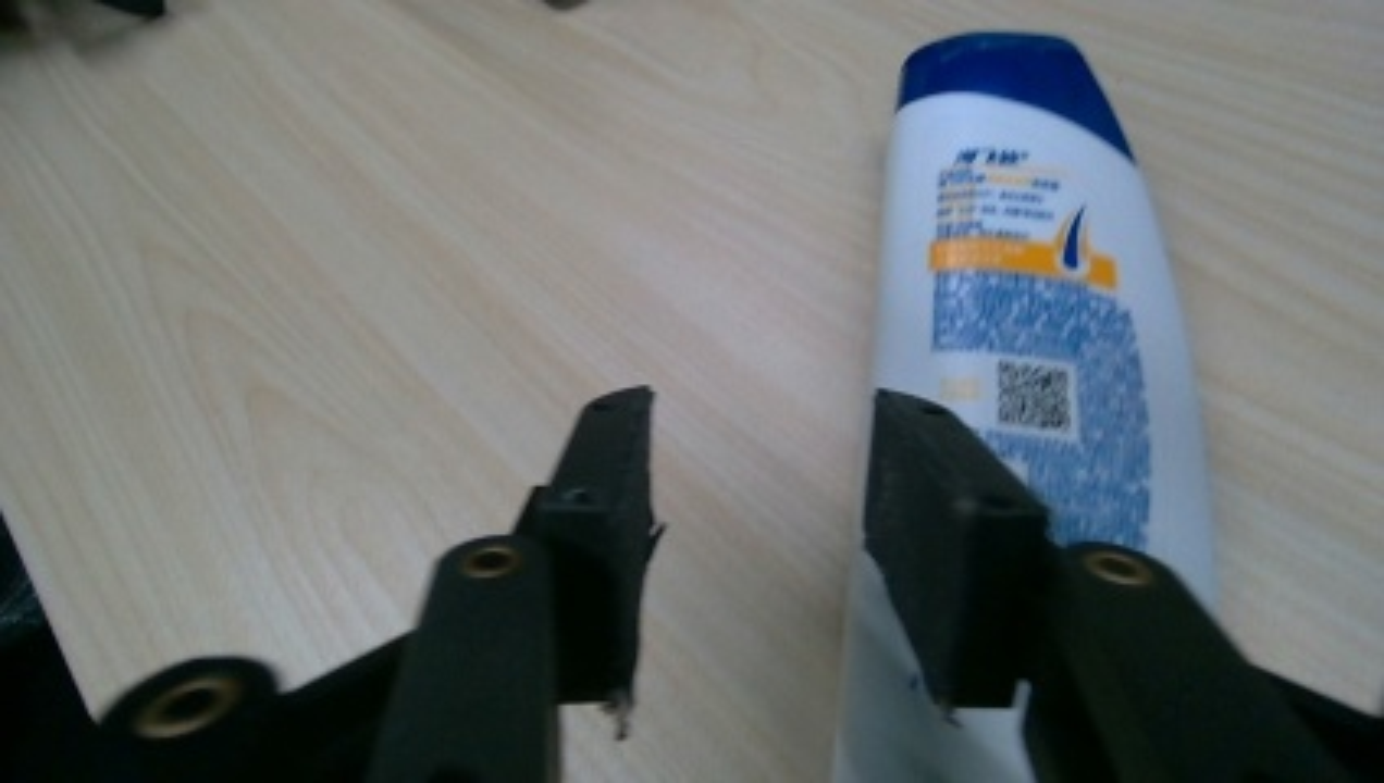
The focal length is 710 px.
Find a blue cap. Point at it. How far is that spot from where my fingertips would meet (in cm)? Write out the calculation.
Where the fingertips would meet: pixel (746, 445), depth ≈ 11.2 cm
Blue cap: pixel (1016, 66), depth ≈ 15.7 cm
Forward = object depth - fingertip depth = 15.7 - 11.2 = 4.5 cm
Right of the fingertips ≈ 6.4 cm
Down from the fingertips ≈ -8.1 cm
Distance = √(forward² + right² + down²) = √(4.5² + 6.4² + (-8.1)²) = 11.3 cm
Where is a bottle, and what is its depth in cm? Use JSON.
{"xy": [1029, 334], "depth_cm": 12.7}
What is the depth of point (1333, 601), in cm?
13.1
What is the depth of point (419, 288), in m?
0.20
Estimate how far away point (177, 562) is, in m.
0.18
